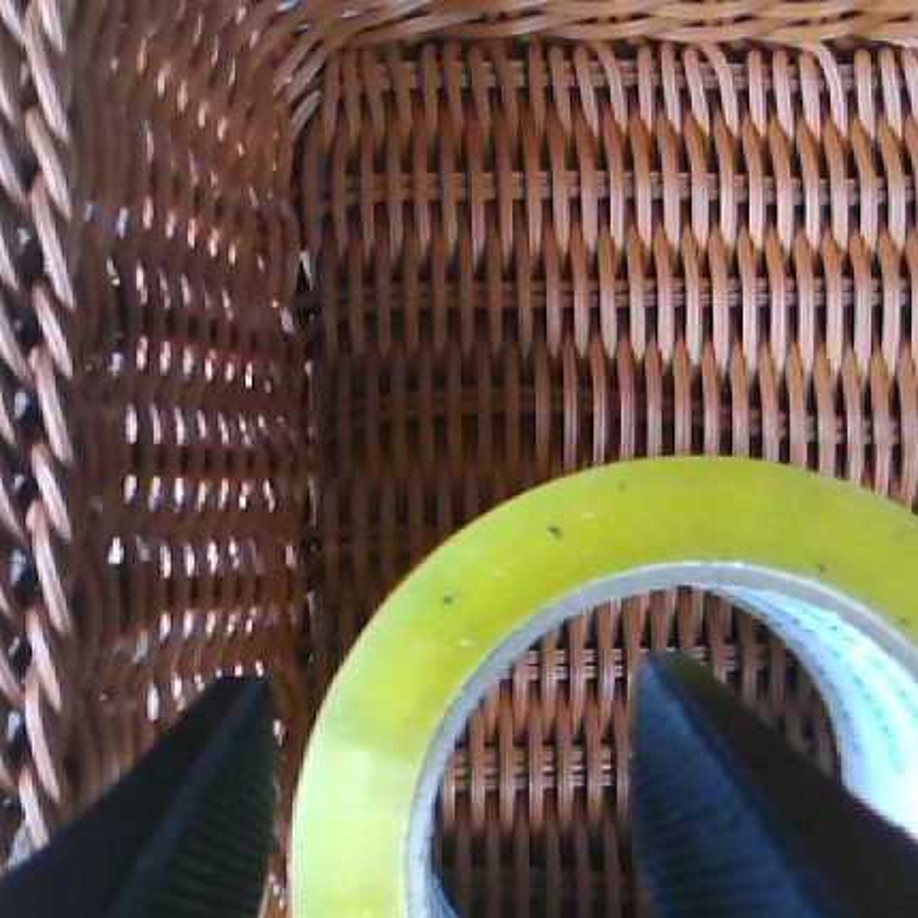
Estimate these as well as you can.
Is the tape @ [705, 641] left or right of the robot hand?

Right.

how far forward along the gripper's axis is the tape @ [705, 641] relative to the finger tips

2.9 inches.

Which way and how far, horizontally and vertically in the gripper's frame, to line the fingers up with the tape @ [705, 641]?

Right: 1.7 inches / down: 1.1 inches.

